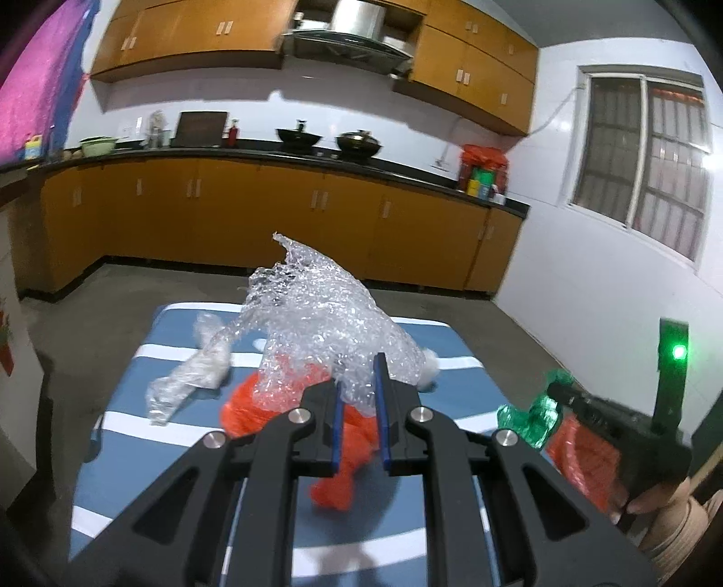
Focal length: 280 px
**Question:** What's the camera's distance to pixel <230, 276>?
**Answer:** 1.60m

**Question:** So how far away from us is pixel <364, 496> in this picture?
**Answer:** 0.21m

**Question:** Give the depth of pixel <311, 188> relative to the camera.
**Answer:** 1.47m

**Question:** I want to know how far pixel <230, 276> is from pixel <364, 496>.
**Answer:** 1.63m

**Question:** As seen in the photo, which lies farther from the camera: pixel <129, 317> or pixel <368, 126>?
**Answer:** pixel <368, 126>

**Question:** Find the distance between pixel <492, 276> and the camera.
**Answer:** 2.05m

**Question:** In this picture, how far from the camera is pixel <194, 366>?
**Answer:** 0.28m

